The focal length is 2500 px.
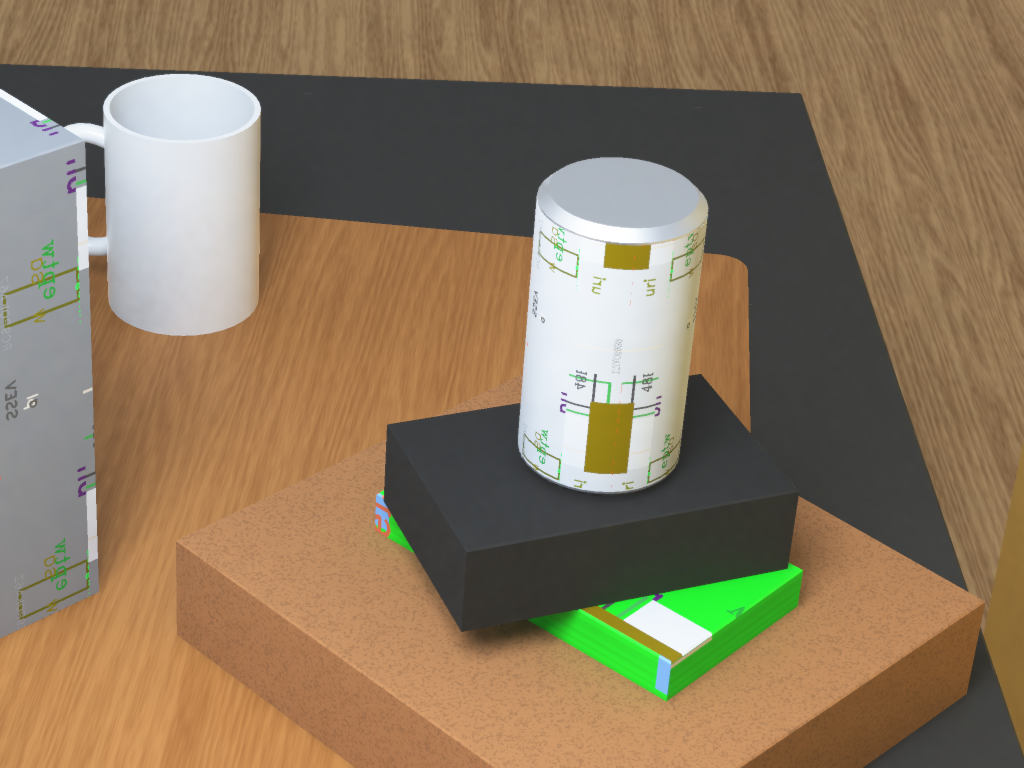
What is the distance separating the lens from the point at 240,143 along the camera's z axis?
4.111 feet

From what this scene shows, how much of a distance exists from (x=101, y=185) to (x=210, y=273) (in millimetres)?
179

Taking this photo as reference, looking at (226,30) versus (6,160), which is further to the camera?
(226,30)

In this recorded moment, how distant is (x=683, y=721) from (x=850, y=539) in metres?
0.152

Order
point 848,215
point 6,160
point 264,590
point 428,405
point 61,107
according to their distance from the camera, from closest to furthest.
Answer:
point 6,160 < point 264,590 < point 428,405 < point 61,107 < point 848,215

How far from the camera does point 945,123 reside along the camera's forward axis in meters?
2.999

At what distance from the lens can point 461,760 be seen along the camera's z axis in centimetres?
96.1

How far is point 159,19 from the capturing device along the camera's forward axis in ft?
10.199

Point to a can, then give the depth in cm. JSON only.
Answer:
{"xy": [610, 324], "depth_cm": 95.0}

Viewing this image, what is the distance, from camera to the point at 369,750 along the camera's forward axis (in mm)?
1006

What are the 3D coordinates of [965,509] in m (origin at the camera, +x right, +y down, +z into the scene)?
(0.419, 0.116, 2.305)

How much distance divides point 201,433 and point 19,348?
0.218 m

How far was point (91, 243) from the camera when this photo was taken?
1.311m

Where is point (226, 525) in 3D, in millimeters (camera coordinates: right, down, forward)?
(-122, 61, 1067)

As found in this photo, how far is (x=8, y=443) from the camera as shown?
3.373 ft

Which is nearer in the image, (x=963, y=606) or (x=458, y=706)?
(x=458, y=706)

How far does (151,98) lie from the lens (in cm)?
130.0

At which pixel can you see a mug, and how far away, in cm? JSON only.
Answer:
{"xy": [180, 202], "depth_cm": 125.3}

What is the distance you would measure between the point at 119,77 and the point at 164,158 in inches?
12.90
